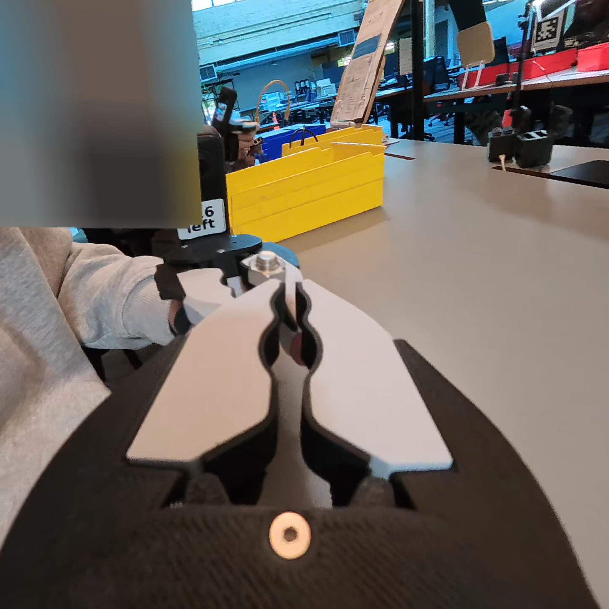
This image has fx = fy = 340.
the spot at pixel [523, 388] camera depth (centimeters) = 24.4
the spot at pixel [150, 276] camera depth (centimeters) = 32.5
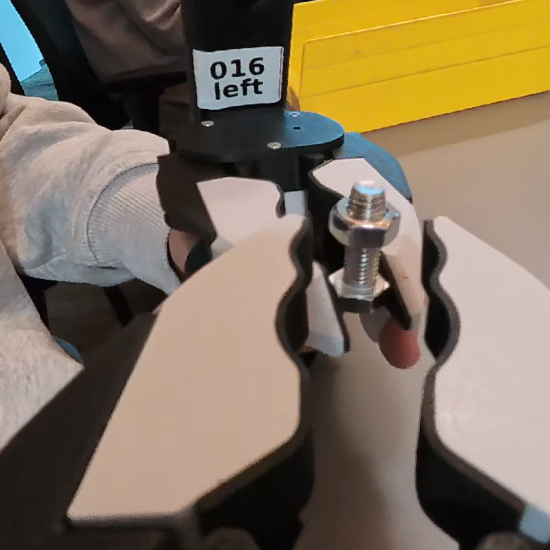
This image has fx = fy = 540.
the spot at pixel [420, 386] camera depth (centimeters) = 26.2
the spot at pixel [343, 171] camera depth (centimeters) = 21.2
